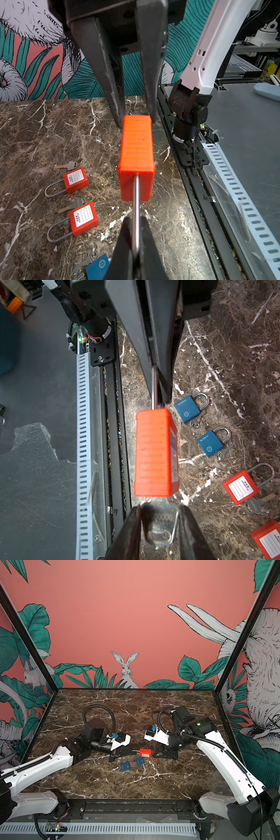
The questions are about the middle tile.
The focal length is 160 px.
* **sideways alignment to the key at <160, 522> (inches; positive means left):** -0.1
